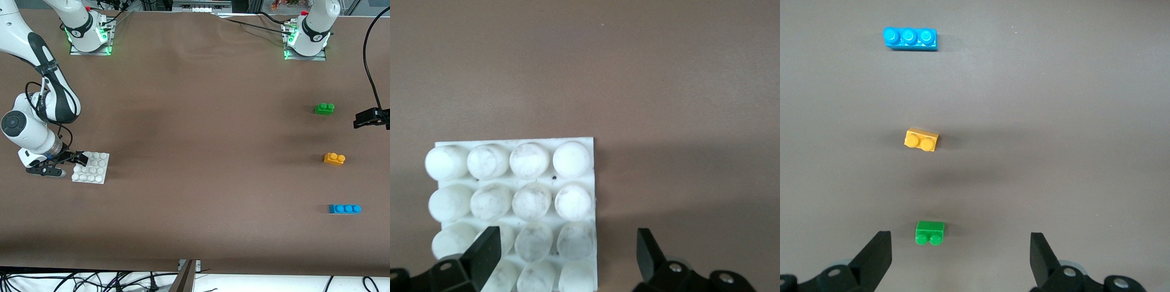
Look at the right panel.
Teleop here, how wide is the green two-stud brick at <930, 232> so I can set the jaws? A rough figure will do.
That'd be about 64mm.

What distance is the green two-stud brick at <930, 232> from the camera at? A rough figure will do.
536mm.

